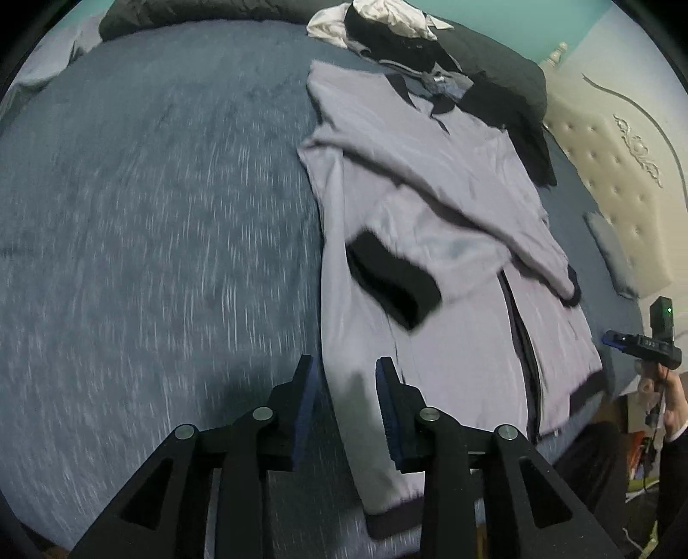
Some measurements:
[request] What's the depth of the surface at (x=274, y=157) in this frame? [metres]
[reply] 0.240 m
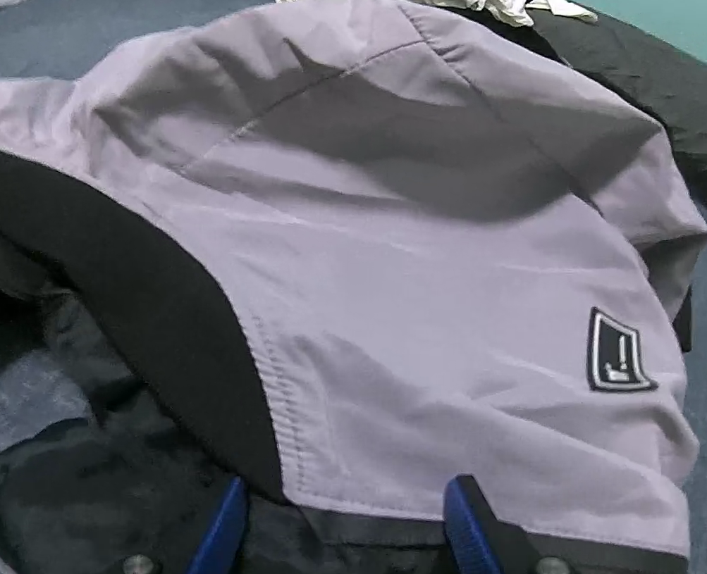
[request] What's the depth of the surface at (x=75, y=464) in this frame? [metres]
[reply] 0.127 m
